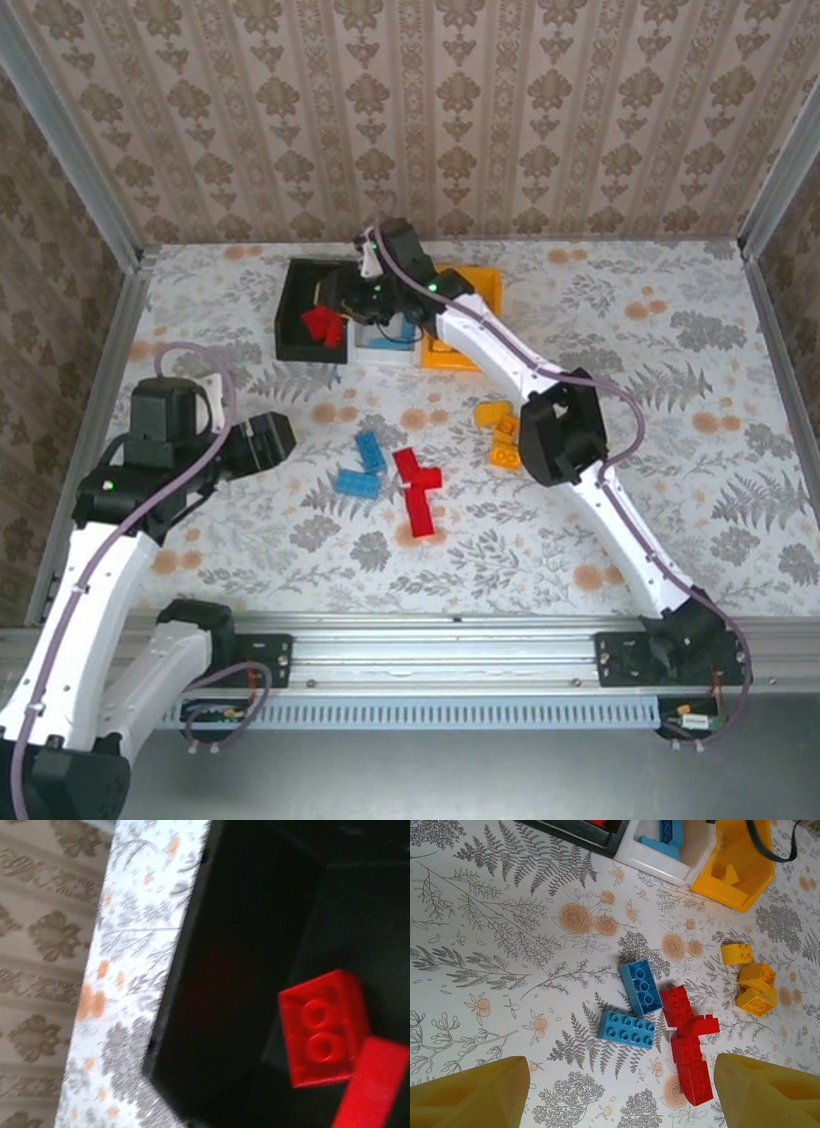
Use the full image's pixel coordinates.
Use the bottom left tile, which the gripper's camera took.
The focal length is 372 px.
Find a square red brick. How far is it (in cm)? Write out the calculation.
Location: (321, 1029)
Endpoints: (317, 976), (334, 1083)
Apparent size = √((334 − 317)² + (1083 − 976)²) = 108 px
Actual size ≈ 4.9 cm
Depth = focal length × actual size / apparent size = 372 × 4.9 / 108 = 16.9 cm
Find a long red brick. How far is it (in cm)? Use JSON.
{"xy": [365, 1105], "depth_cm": 14.0}
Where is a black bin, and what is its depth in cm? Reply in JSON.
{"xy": [222, 990], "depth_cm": 18.6}
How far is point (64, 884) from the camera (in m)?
0.489
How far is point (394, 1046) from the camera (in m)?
0.134
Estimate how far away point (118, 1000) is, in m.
0.374
